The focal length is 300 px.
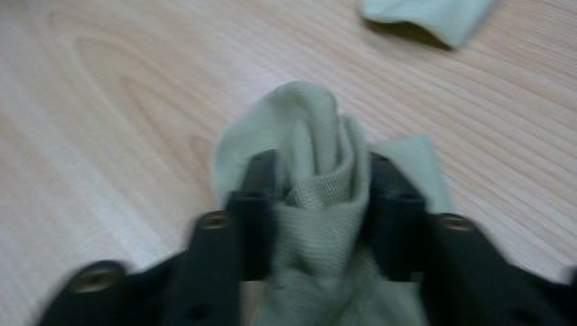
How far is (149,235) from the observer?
108 millimetres

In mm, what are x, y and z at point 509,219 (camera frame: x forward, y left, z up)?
(110, -84, -21)

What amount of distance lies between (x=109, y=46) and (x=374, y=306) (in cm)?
16.3

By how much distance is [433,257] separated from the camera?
66 millimetres

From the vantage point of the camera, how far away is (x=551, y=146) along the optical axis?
0.407ft

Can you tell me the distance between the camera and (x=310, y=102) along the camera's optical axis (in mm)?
107

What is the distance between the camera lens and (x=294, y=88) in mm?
109

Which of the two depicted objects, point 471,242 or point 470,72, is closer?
point 471,242

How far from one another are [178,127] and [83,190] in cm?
4.4

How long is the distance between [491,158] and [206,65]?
13.3 centimetres

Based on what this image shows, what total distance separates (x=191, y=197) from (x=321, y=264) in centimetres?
5.8

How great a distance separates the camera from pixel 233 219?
0.071 metres

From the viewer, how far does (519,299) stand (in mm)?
50

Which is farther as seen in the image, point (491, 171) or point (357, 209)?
point (491, 171)

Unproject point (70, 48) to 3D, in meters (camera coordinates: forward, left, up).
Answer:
(0.145, 0.108, 0.057)

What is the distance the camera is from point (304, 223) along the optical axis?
8.8cm

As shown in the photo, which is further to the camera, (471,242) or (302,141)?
(302,141)

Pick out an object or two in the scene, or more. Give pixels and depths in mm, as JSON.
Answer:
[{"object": "loose sock", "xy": [426, 16], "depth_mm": 140}]
